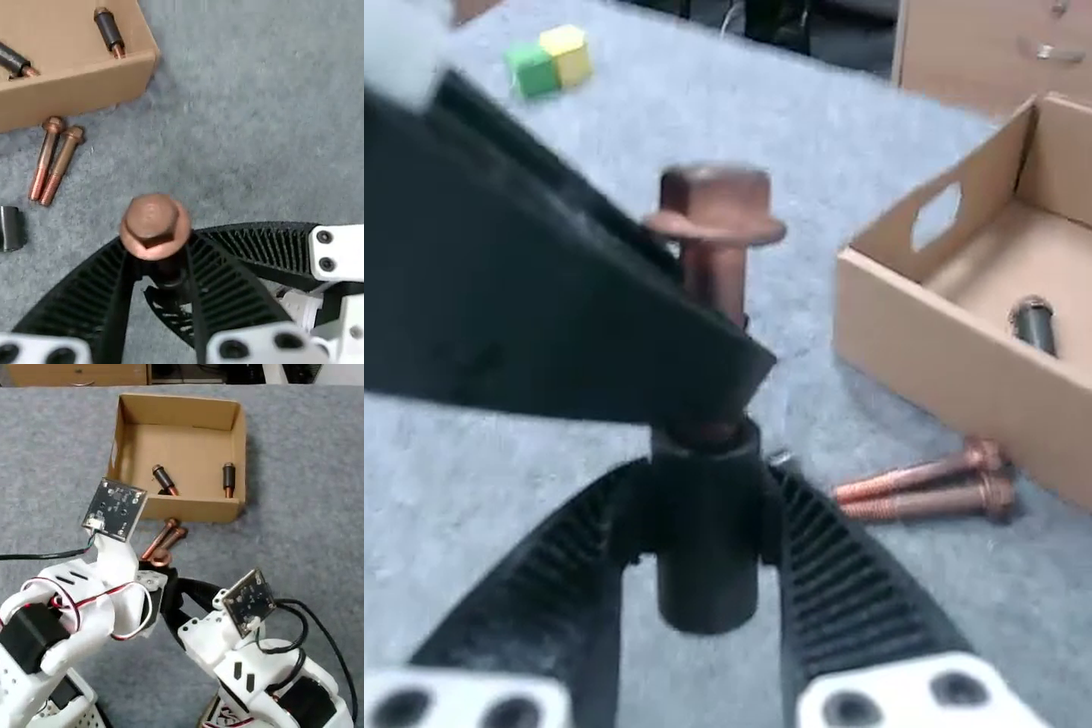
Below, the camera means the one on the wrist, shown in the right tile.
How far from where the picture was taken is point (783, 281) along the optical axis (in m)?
0.368

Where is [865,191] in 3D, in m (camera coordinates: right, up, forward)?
(0.083, 0.104, 0.414)

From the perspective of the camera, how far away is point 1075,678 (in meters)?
0.231

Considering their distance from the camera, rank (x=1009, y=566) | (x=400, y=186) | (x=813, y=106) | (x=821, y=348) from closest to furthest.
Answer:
(x=400, y=186) → (x=1009, y=566) → (x=821, y=348) → (x=813, y=106)

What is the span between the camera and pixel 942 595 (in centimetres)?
25.4

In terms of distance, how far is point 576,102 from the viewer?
513 millimetres

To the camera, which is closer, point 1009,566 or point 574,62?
point 1009,566

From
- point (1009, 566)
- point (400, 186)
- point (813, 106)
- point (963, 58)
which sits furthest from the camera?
point (963, 58)

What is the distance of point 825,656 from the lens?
8.2 cm

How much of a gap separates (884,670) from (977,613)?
7.64 inches

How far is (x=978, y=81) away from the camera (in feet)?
3.530

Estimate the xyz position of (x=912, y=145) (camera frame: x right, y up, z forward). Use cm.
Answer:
(11.9, 14.1, 44.3)

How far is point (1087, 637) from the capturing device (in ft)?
0.785

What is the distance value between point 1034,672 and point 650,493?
18.1 centimetres

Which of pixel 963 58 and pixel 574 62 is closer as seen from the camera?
pixel 574 62

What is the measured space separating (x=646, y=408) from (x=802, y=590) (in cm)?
3.6

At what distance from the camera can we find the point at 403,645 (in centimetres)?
26.0

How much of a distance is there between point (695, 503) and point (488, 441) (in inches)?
8.72

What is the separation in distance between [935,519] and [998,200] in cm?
19.5

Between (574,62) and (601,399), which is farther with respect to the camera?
(574,62)

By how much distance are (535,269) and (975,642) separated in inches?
8.78

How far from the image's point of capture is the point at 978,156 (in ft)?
1.095

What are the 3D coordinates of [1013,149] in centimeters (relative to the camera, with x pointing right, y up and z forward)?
(15.0, 11.3, 35.9)
